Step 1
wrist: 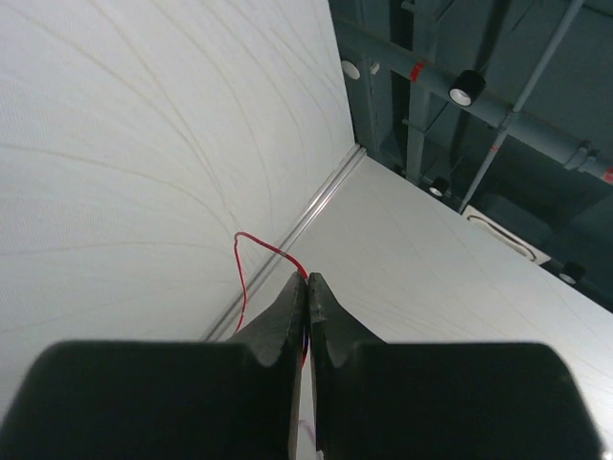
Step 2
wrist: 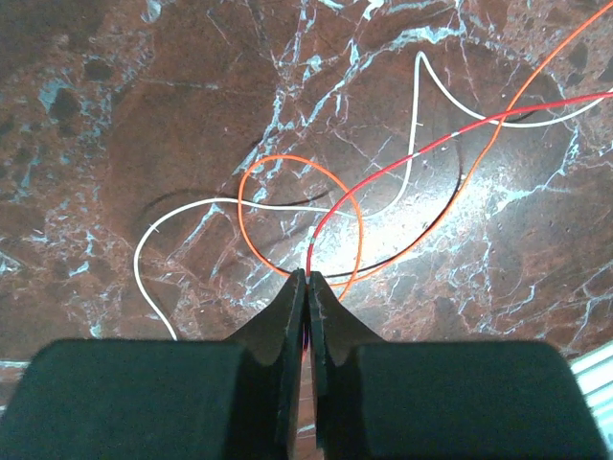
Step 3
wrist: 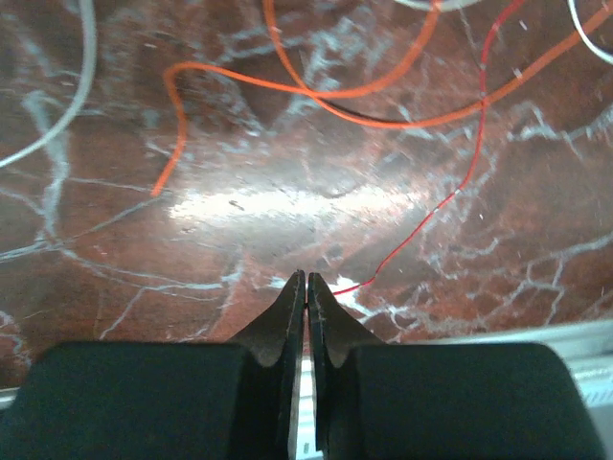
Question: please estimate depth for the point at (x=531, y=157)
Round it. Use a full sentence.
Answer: The picture puts the point at (x=531, y=157) at a depth of 24 cm.

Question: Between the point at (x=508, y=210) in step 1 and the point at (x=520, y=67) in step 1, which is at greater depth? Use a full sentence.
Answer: Between the point at (x=508, y=210) in step 1 and the point at (x=520, y=67) in step 1, the more distant from the lens is the point at (x=508, y=210) in step 1.

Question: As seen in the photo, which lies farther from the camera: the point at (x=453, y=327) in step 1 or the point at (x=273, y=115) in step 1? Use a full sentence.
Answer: Of the two, the point at (x=453, y=327) in step 1 and the point at (x=273, y=115) in step 1, the farther is the point at (x=453, y=327) in step 1.

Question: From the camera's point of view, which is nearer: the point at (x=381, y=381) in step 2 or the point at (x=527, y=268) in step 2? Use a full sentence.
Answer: The point at (x=381, y=381) in step 2 and the point at (x=527, y=268) in step 2 differ in depth, and the closer of them is the point at (x=381, y=381) in step 2.

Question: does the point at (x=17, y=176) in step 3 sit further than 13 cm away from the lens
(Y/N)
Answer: Y

